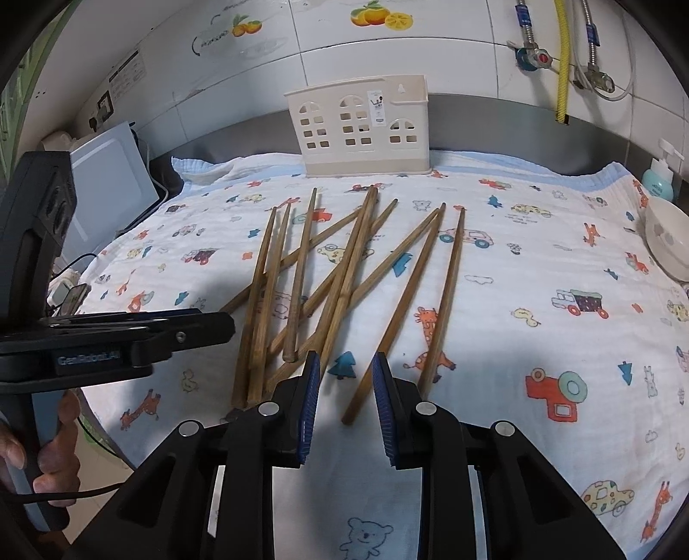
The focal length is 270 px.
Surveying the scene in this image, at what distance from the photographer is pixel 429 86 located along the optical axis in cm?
32.3

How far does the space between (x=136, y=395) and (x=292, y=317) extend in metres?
0.149

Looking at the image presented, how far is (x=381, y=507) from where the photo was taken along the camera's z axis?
92mm

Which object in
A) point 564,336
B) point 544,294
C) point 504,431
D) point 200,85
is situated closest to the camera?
point 504,431

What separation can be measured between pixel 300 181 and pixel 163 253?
0.758ft

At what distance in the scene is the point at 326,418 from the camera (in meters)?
0.130

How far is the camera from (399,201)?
28.1 centimetres

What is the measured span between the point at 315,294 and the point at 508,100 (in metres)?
0.453

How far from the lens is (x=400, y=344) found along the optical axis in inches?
6.14

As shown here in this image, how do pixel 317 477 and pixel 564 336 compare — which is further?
pixel 564 336

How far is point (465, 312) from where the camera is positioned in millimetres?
164

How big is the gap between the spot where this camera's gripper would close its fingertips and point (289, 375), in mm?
43

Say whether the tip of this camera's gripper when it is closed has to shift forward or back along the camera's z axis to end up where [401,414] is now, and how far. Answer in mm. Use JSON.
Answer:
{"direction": "back", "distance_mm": 51}

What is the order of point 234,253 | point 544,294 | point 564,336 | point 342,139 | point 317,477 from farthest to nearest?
point 342,139
point 234,253
point 544,294
point 564,336
point 317,477

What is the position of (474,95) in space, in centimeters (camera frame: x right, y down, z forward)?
(21.9, -32.9, 30.9)

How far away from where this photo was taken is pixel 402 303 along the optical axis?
177 mm

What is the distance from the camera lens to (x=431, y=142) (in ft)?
1.240

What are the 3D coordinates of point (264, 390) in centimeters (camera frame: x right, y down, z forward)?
(-4.7, 5.8, 14.7)

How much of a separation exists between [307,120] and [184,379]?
0.348 meters

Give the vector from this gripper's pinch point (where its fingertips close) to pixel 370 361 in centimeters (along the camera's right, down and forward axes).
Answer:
(1.5, 0.3, 2.3)

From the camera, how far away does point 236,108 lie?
0.415 m

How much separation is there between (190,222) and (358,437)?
396mm

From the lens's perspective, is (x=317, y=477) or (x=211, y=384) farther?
(x=211, y=384)

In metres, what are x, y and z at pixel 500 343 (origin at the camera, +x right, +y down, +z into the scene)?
(0.097, 0.031, 0.142)

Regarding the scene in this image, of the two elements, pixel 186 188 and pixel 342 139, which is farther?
pixel 186 188

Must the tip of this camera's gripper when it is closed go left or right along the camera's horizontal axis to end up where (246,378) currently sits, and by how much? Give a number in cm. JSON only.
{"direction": "left", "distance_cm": 6.2}

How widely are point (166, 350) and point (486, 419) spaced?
162 mm
